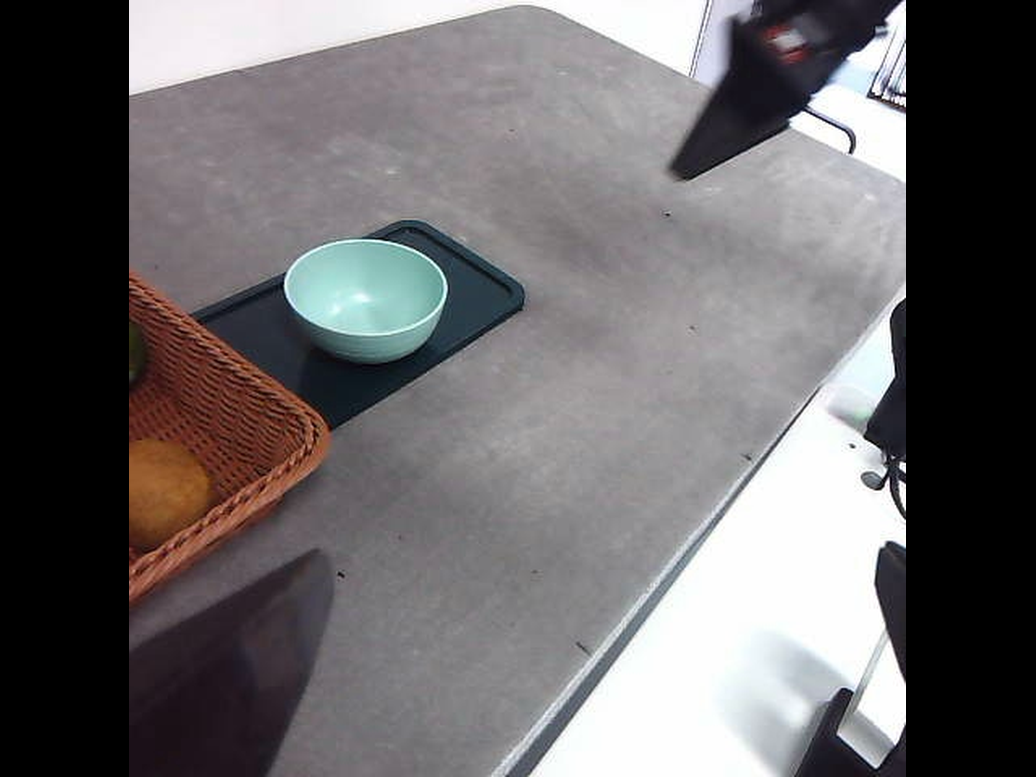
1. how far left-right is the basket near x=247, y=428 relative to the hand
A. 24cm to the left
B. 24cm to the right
A
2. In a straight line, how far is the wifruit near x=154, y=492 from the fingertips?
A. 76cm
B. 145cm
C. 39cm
C
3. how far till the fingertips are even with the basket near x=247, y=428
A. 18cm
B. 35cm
B
